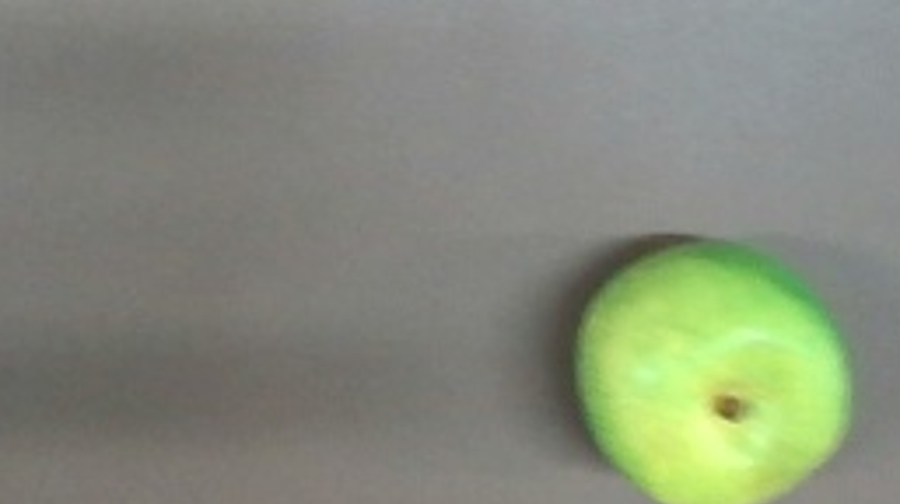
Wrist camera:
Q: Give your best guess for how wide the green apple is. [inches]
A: 2.9
